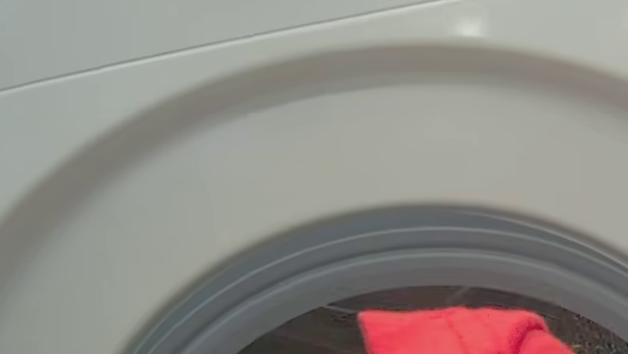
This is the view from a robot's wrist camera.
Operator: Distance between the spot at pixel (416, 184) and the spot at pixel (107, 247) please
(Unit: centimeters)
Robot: 12.3 centimeters
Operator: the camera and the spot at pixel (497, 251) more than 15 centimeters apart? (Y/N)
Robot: Y
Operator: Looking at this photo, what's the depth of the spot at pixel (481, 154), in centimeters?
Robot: 22.1 centimeters
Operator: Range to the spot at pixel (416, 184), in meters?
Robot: 0.228 meters
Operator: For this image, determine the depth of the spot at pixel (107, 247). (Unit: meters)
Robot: 0.255 meters
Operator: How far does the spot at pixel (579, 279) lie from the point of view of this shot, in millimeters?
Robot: 221 millimeters
